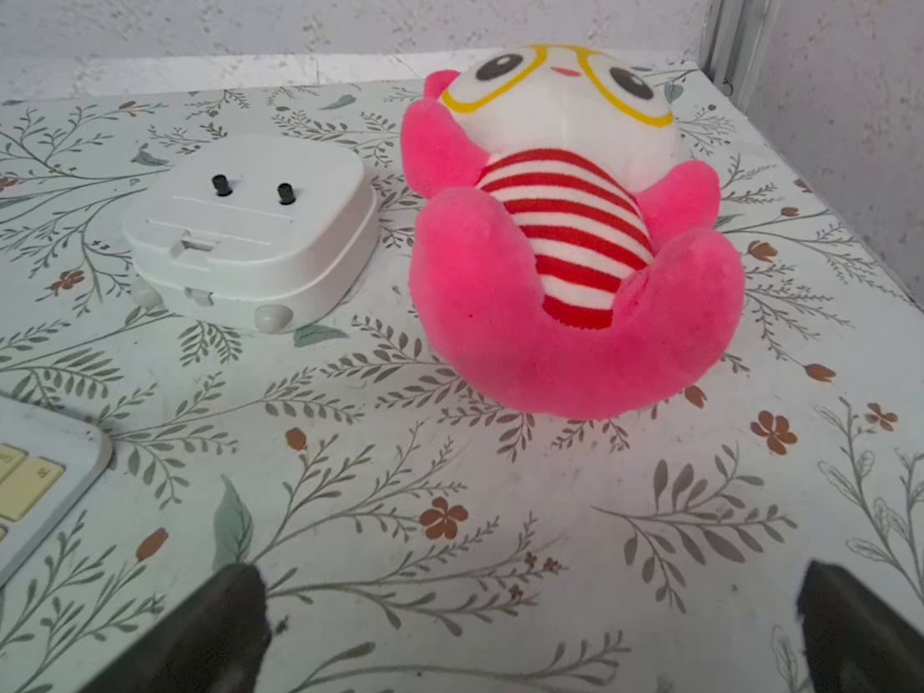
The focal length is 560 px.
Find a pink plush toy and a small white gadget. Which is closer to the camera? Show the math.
Pink plush toy: at (577, 272), depth ≈ 18.6 cm
Small white gadget: at (254, 234), depth ≈ 23.0 cm
Depths: 18.6 < 23.0
Closer: pink plush toy
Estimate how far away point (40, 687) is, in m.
0.15
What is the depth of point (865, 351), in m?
0.25
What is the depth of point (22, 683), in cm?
15.3
